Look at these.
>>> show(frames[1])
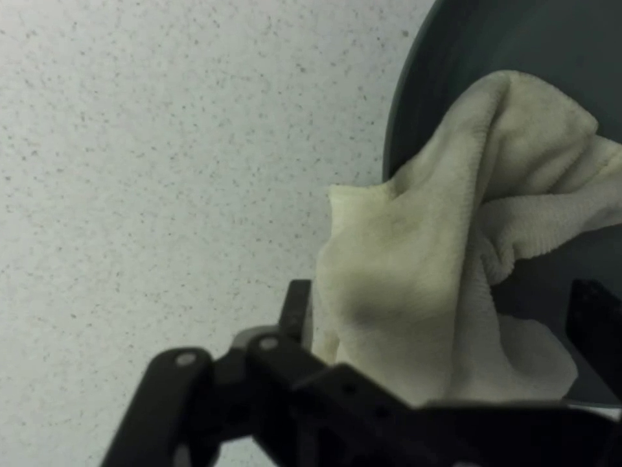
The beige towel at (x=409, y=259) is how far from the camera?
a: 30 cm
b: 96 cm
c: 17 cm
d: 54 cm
c
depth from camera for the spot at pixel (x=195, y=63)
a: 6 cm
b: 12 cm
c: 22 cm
c
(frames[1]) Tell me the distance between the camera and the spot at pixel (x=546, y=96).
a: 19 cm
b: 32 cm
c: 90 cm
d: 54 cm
a
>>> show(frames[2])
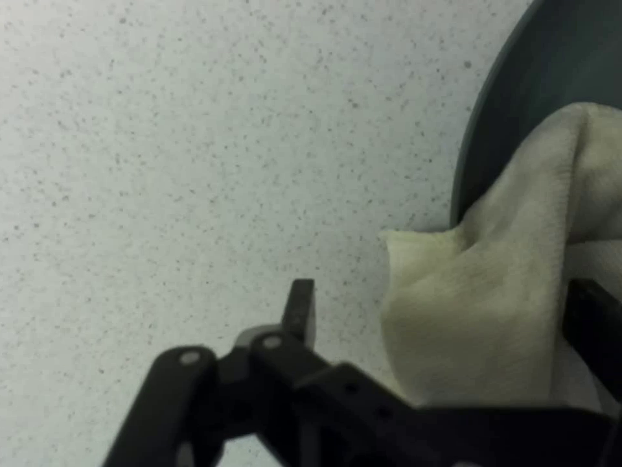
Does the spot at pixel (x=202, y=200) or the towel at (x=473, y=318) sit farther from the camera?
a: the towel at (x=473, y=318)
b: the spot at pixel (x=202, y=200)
b
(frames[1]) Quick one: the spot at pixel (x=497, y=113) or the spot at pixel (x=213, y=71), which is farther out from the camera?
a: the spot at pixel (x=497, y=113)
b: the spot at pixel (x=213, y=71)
b
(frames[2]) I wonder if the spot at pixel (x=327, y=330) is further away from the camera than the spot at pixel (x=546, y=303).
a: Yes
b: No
a
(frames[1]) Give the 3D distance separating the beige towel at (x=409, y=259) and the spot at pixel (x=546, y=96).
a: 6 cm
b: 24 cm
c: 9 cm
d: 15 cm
c
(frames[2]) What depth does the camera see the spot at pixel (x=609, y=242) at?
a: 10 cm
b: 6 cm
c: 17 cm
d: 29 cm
c
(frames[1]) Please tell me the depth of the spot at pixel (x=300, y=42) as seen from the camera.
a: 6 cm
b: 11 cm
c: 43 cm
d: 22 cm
d
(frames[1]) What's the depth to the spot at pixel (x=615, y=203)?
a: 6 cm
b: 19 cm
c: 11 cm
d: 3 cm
b
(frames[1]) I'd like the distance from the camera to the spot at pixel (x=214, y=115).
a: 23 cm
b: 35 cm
a
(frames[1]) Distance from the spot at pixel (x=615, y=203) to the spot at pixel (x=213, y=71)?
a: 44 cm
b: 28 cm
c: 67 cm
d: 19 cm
d
